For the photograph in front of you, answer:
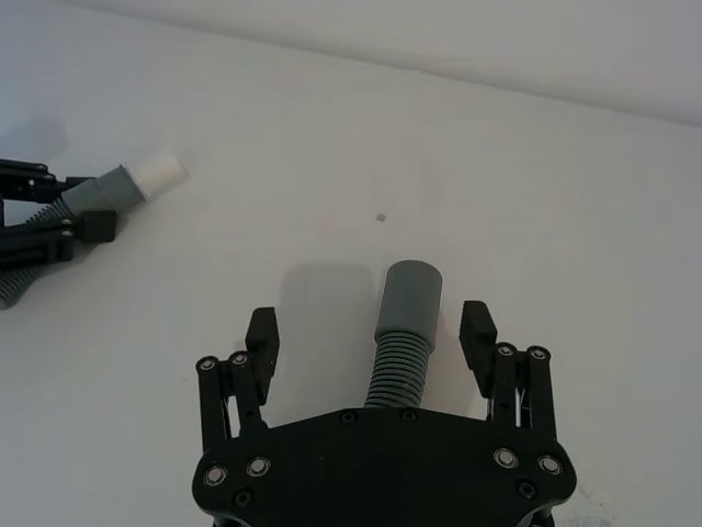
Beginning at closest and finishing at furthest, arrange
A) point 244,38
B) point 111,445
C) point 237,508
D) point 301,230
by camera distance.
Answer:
point 237,508, point 111,445, point 301,230, point 244,38

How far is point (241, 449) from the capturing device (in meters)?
0.107

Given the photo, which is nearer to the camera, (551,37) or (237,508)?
(237,508)

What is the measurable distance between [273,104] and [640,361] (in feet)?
0.955

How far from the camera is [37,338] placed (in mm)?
216

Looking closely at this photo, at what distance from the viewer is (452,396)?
19.9 centimetres

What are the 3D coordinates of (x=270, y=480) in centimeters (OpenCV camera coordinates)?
(-1.9, 5.0, 9.9)

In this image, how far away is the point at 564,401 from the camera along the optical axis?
0.200 meters

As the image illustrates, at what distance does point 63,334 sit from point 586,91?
38.7cm

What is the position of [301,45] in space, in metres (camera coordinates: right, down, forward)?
(-0.046, -0.194, 0.382)

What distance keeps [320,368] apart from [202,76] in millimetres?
266

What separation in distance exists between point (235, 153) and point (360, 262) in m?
0.128

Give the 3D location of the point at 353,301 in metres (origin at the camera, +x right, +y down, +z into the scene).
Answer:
(0.000, 0.021, 0.234)

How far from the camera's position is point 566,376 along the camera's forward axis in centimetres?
20.6

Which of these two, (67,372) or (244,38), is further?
(244,38)

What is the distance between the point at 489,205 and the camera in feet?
0.914

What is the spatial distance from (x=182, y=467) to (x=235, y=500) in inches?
4.07

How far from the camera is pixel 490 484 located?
9.6 centimetres

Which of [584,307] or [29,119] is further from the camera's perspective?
[29,119]

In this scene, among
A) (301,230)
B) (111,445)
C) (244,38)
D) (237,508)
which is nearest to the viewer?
(237,508)

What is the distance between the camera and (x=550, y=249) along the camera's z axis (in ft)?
0.832

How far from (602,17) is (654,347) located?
0.219 metres

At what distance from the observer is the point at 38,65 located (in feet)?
1.174
